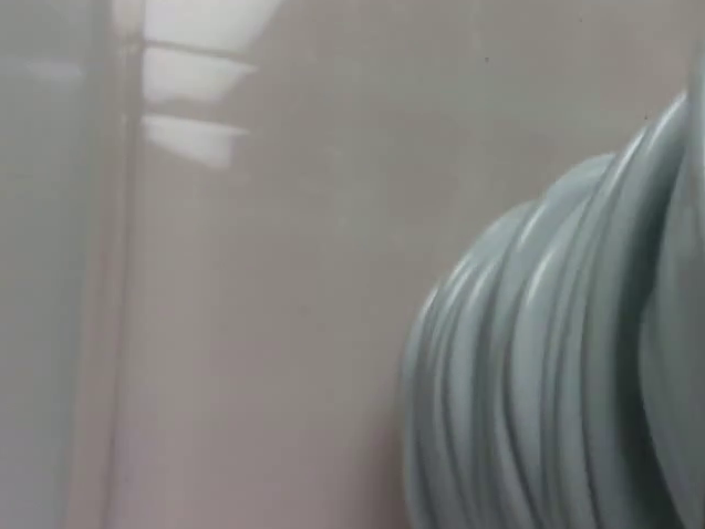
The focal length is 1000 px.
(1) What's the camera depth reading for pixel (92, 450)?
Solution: Looking through the camera, pixel (92, 450) is about 0.240 metres away.
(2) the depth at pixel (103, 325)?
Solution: The camera sees pixel (103, 325) at a depth of 0.248 metres.
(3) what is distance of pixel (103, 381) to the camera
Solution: From where the picture was taken, pixel (103, 381) is about 0.245 metres away.
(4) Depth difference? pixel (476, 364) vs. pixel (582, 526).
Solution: From the camera, pixel (476, 364) is more distant than pixel (582, 526) by 0.030 metres.
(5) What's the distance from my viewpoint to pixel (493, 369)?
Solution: The photo places pixel (493, 369) at a depth of 0.160 metres.
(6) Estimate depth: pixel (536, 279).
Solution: In this image, the depth of pixel (536, 279) is roughly 0.158 metres.
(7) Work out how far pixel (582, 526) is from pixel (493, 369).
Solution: Going straight from pixel (582, 526) to pixel (493, 369) covers 0.031 metres.
